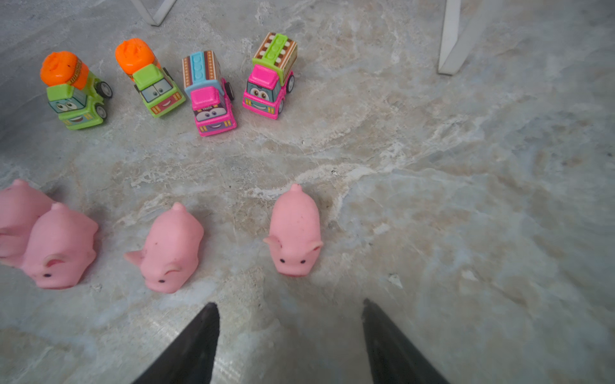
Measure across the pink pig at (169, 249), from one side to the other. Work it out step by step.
Actual size ≈ 3.4 cm
Edge pixels: (149, 232), (194, 271)
Apparent size = √((194 − 149)² + (271 − 232)²) = 60 px
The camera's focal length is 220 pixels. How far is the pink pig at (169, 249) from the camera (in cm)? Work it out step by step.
Distance = focal length × actual size ÷ apparent size = 220 × 3.4 ÷ 60 = 12.5 cm
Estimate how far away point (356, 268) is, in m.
0.135
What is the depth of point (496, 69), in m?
0.174
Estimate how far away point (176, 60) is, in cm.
20.9
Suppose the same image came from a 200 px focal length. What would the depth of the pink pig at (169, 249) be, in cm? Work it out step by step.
Distance = focal length × actual size ÷ apparent size = 200 × 3.4 ÷ 60 = 11.3 cm
